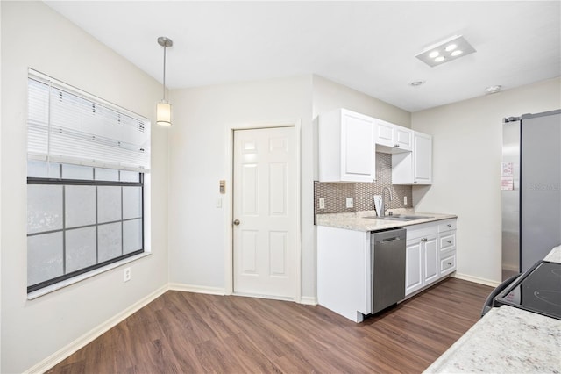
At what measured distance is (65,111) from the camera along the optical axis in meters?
2.01

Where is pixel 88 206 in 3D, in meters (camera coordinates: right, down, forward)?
(-1.75, 0.18, 2.26)

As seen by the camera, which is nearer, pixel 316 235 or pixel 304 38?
pixel 304 38

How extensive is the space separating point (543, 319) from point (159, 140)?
3.36m

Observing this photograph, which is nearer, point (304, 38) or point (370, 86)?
point (304, 38)

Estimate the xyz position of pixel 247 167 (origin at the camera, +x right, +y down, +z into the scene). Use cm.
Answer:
(-40, -24, 305)

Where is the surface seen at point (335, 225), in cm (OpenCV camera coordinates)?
(57, 40, 259)

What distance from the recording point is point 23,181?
1.69 m

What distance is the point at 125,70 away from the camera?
8.34 feet

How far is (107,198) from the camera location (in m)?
2.47

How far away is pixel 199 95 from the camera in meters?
3.13

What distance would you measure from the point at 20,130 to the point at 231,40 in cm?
170

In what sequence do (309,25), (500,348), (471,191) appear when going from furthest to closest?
(471,191) → (309,25) → (500,348)

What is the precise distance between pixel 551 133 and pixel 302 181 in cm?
219

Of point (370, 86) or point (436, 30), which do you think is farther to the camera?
point (370, 86)

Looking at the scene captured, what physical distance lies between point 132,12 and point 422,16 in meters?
2.21

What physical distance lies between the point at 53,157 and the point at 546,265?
3.16m

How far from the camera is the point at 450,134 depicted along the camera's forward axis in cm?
375

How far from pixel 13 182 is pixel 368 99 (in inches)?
146

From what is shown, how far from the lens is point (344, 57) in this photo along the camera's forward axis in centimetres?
249

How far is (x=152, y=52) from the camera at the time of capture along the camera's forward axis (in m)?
2.41

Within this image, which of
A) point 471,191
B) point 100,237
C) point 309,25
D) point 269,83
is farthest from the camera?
point 471,191

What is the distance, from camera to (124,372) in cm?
174
